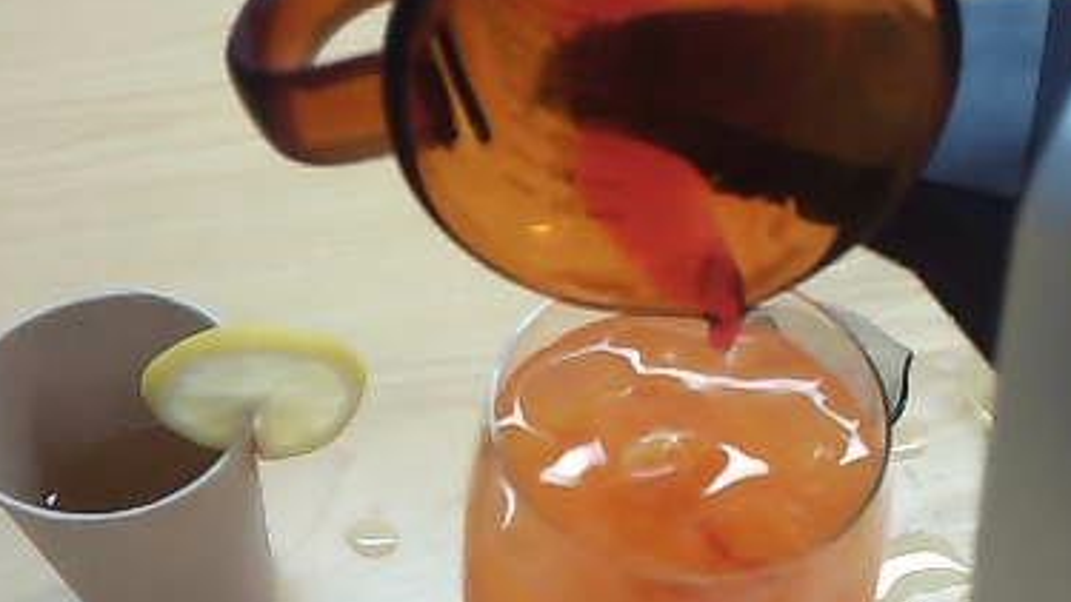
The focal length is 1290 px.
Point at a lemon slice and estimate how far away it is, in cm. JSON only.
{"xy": [258, 378], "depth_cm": 32.3}
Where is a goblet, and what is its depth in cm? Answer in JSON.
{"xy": [666, 529], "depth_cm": 20.1}
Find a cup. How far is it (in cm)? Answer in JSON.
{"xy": [666, 27], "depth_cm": 14.4}
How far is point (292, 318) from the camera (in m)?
0.48
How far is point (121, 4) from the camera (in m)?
0.58
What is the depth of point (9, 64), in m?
0.55
